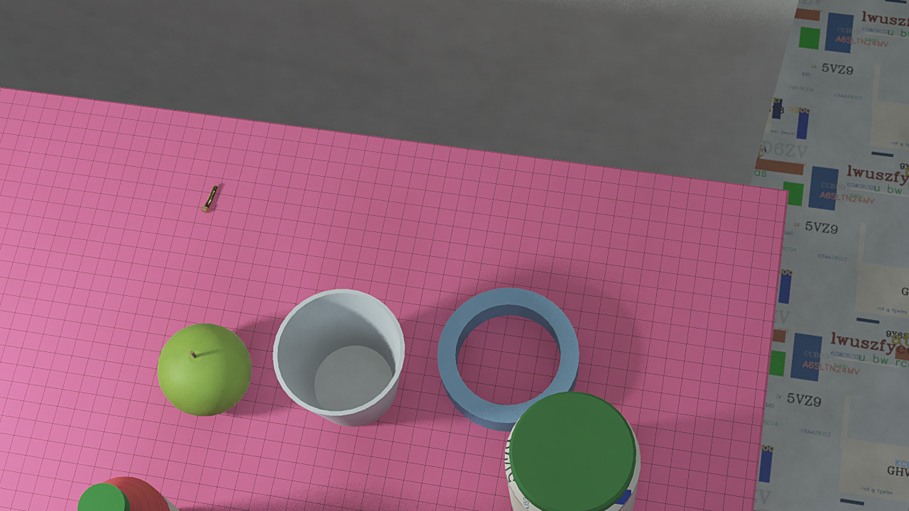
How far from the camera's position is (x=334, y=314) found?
108.4cm

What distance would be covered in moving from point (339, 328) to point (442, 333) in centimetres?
7.4

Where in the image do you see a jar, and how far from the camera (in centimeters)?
(572, 456), 96.4 centimeters

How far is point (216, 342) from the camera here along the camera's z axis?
1075 millimetres

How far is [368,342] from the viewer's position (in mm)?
1115

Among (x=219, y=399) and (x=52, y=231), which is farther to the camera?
(x=52, y=231)

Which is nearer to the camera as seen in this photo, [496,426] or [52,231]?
[496,426]

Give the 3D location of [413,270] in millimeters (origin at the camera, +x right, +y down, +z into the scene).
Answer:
(-31, 12, 1147)

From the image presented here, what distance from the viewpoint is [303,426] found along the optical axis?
1.109 metres

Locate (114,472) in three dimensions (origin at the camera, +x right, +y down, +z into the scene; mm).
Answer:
(-248, 158, 1106)

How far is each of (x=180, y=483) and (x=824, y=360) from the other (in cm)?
102.6

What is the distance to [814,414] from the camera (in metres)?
1.862

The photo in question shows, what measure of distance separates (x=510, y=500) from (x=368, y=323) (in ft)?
0.530

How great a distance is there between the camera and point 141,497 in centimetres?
97.6

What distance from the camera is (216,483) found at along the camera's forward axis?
3.601 feet

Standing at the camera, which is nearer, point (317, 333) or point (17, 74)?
point (317, 333)

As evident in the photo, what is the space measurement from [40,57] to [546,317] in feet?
3.473

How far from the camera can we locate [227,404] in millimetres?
1083
